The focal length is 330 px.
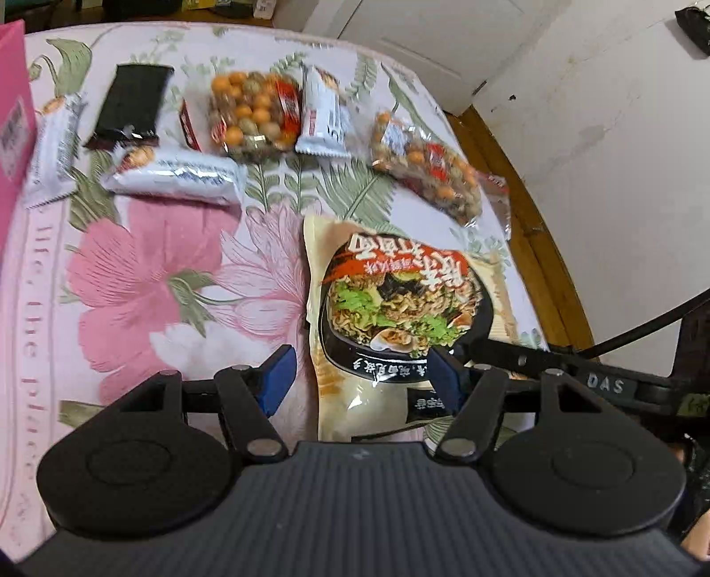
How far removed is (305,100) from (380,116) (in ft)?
0.31

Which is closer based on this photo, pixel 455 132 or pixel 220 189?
pixel 220 189

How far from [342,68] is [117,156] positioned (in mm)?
309

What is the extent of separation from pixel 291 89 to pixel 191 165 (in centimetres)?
12.9

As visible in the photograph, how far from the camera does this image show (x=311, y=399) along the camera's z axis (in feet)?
0.60

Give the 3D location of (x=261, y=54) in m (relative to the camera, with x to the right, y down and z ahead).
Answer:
(-0.113, -0.257, 0.313)

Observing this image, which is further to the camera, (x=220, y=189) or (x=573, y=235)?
(x=573, y=235)

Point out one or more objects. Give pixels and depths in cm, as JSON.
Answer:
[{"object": "large beige instant-noodle packet", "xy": [400, 306], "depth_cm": 19.8}, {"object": "black packet", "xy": [129, 104], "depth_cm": 19.0}]

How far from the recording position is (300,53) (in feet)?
1.15

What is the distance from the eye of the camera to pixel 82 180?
0.528 ft

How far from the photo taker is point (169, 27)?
0.901 feet

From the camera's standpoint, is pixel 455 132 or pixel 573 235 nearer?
pixel 573 235

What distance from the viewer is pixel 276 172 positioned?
0.813 feet

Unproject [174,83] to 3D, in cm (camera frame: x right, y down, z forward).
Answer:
(-17.2, -17.9, 23.6)

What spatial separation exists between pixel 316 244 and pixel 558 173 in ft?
4.72

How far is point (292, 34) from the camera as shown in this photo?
0.39m

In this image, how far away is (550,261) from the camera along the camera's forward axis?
1.30m

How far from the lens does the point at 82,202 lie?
0.518 feet
